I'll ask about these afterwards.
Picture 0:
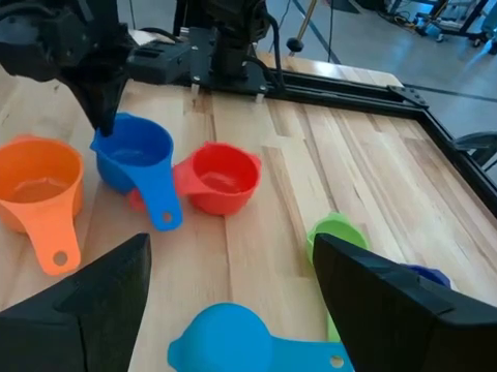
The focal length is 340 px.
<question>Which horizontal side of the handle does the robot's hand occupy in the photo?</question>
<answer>right</answer>
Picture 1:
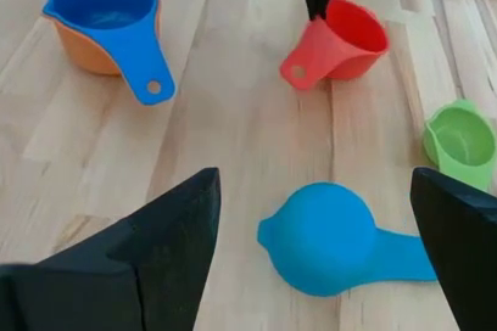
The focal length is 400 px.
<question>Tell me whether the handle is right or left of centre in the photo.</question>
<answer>right</answer>
